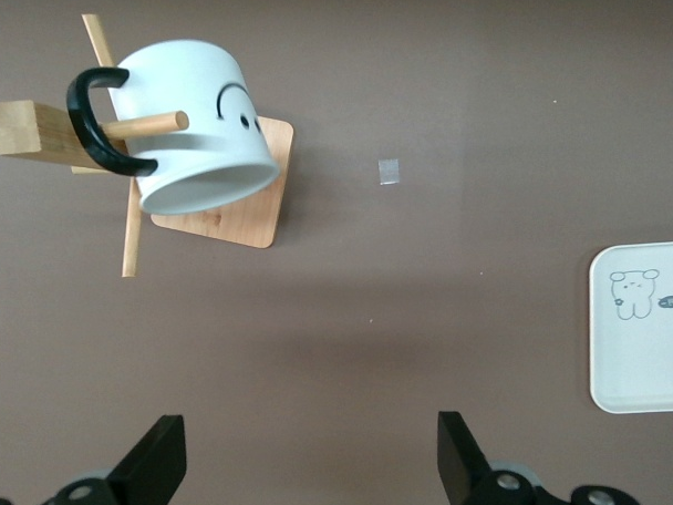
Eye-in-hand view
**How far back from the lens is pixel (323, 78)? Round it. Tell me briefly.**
The z-distance from the camera to pixel (323, 78) is 53 centimetres.

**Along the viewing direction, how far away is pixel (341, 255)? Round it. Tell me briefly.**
In camera coordinates, pixel (341, 255) has a depth of 55 centimetres.

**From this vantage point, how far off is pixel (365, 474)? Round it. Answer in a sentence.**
From the viewpoint of this photo, pixel (365, 474) is 58 centimetres away.

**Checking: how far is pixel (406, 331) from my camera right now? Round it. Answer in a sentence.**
From the viewpoint of this photo, pixel (406, 331) is 56 centimetres away.

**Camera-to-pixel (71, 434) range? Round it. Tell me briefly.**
The picture puts pixel (71, 434) at a depth of 60 centimetres.

